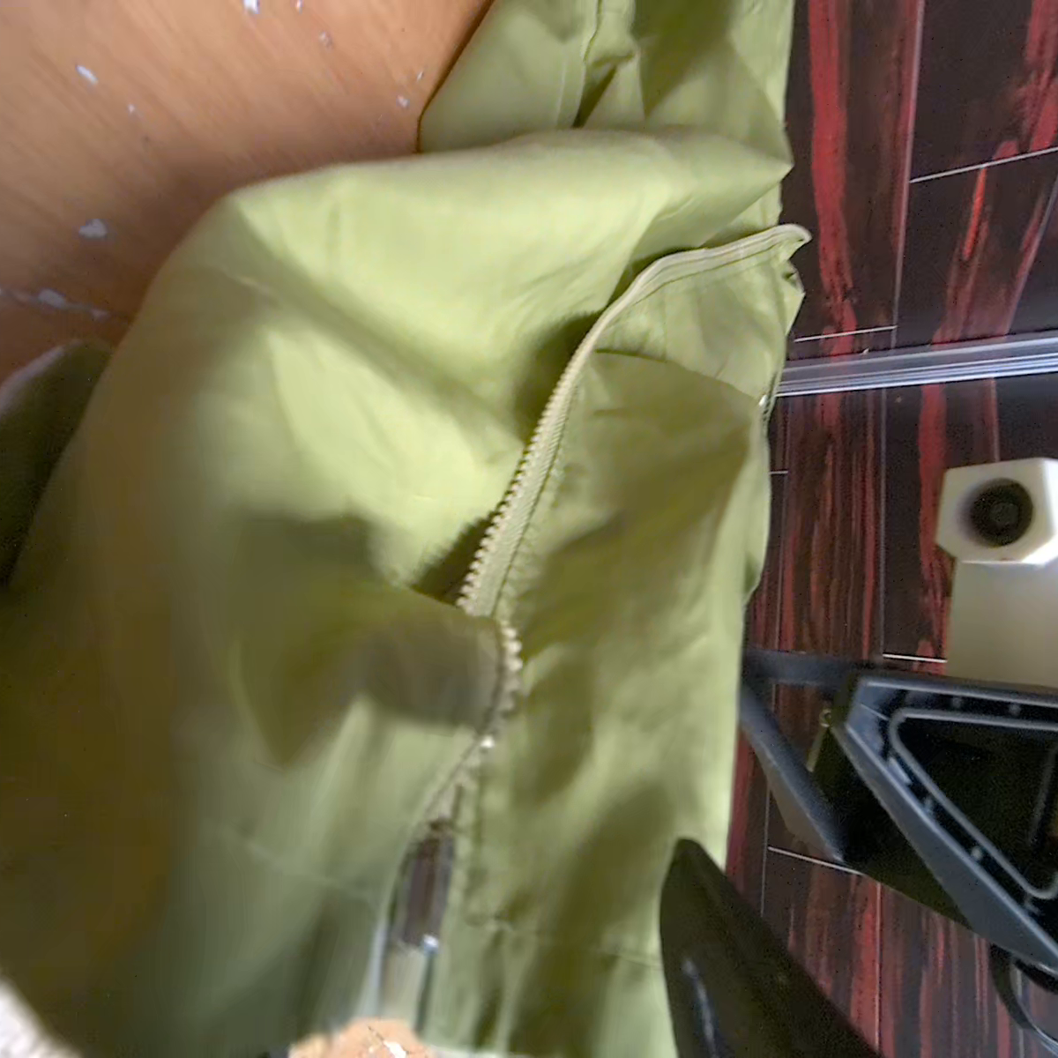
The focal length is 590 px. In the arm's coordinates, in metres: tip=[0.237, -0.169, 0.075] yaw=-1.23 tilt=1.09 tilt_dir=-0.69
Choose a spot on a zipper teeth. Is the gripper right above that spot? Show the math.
Zipper teeth: at (549, 431)
Going straight down, the gripper lands at: (206, 792)
Offset right in the picture ≈ 0.088 m
Offset up in the picture ≈ 0.082 m
Picture right, in the arm's axes = (cos(yaw), sin(yaw)) = (cos(-1.23), sin(-1.23)) = (0.334, -0.942)
Picture up, in the arm's axes = (-sin(yaw), cos(yaw)) = (0.942, 0.334)
Move = offset right · picture right + offset up · picture up = 0.088 · (0.334, -0.942) + 0.082 · (0.942, 0.334) = (0.107, -0.056) m
Goal = tip + move = (0.237, -0.169) + (0.107, -0.056) = (0.344, -0.225) m
Length of the move = √(0.107² + (-0.056)²) = 0.121 m
Lined up (within 0.02 m)? 0.121 ≥ 0.02, so no
